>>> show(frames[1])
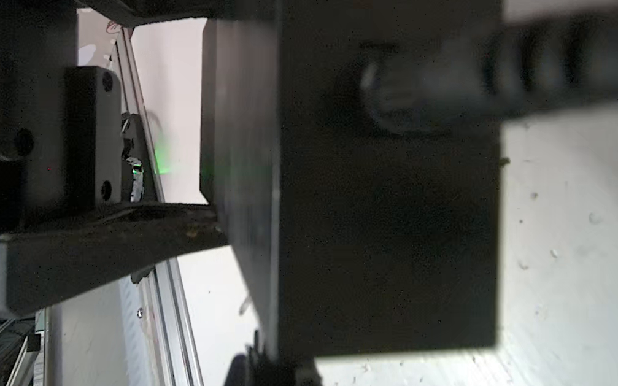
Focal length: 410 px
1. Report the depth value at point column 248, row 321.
approx. 0.300 m
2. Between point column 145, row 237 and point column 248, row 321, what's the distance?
approx. 0.200 m
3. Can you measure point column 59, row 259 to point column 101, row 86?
approx. 0.069 m
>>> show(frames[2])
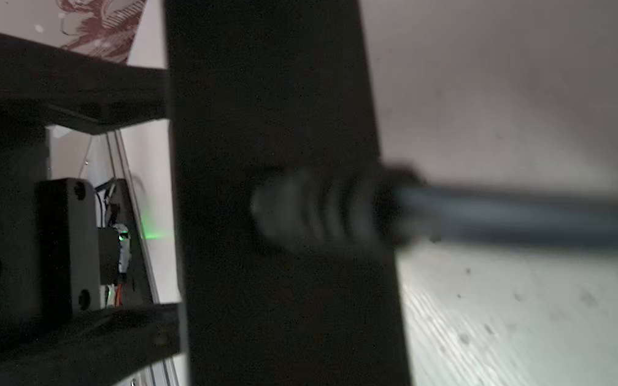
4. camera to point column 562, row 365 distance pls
approx. 0.157 m
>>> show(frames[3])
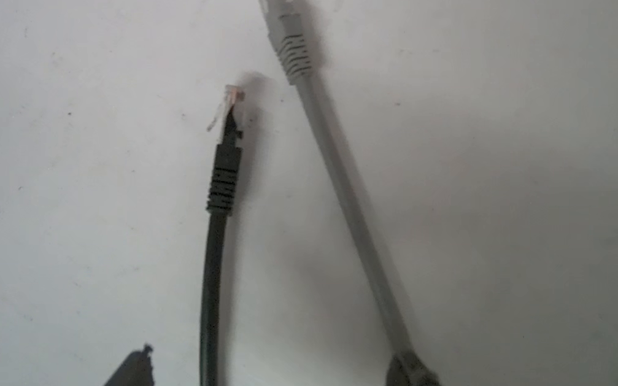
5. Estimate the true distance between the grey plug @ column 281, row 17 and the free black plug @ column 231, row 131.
approx. 0.045 m
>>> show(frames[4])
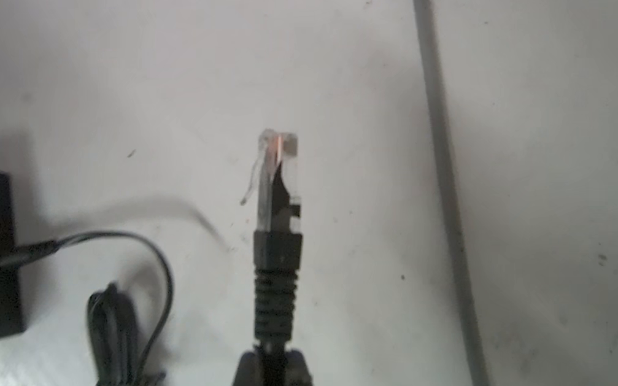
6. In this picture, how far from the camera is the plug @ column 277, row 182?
approx. 0.095 m
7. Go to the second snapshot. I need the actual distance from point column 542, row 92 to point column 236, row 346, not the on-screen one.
approx. 0.155 m
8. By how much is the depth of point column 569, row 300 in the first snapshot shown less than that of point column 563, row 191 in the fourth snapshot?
0.027 m
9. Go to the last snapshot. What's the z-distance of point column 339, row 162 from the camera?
approx. 0.185 m
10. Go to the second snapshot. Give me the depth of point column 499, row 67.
approx. 0.171 m
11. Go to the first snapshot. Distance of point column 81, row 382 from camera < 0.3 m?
no
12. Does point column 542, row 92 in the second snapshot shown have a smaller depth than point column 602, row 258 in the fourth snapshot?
yes
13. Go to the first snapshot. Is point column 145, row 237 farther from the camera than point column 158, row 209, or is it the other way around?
point column 158, row 209
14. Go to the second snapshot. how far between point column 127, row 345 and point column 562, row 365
approx. 0.141 m
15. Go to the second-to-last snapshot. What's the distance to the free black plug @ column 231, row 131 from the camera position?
approx. 0.148 m
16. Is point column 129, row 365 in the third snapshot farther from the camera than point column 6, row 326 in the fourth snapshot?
no
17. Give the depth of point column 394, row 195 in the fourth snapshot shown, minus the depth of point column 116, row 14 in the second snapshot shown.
-0.410 m
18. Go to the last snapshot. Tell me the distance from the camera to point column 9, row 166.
approx. 0.181 m
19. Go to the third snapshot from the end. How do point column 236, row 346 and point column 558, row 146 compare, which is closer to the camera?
point column 236, row 346
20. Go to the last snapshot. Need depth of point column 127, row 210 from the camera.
approx. 0.180 m
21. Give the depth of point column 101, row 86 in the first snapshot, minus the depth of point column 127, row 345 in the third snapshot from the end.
0.031 m
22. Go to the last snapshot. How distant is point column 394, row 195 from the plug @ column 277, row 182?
approx. 0.099 m
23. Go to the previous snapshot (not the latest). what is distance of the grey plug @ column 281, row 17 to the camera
approx. 0.150 m
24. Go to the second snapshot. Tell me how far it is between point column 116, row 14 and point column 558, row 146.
approx. 0.636 m
